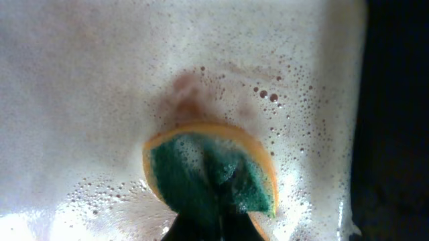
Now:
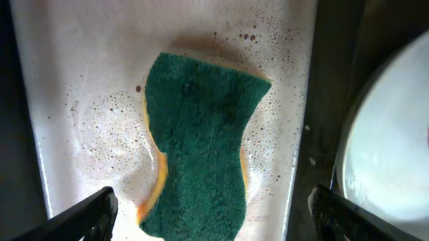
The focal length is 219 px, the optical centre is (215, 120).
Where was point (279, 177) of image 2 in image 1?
out of view
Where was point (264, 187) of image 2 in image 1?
out of view
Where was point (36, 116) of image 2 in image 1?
out of view
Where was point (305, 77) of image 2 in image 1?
[349, 155]
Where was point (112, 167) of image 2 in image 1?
out of view
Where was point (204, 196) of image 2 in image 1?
out of view
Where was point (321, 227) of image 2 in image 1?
on the gripper
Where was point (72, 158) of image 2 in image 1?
out of view
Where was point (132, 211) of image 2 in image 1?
out of view
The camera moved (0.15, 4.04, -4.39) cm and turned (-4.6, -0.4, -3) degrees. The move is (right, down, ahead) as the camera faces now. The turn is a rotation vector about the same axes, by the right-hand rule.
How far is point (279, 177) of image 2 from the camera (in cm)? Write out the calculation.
Match in image 1: out of view, so can't triangulate
Depth ≈ 16.1 cm
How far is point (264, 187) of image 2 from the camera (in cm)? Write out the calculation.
Match in image 1: out of view, so can't triangulate
Depth ≈ 16.3 cm
